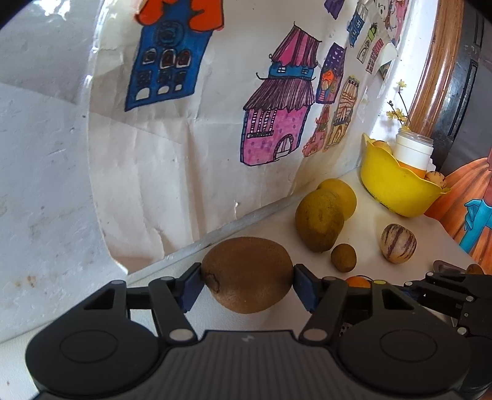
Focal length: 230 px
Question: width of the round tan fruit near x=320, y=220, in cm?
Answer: 5.1

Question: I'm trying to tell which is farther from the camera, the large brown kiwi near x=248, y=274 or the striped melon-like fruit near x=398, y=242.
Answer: striped melon-like fruit

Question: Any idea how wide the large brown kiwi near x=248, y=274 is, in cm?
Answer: 5.3

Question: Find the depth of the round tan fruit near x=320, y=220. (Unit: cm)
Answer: 21.2

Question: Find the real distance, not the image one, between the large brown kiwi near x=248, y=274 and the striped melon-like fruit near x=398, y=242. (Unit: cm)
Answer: 21.3

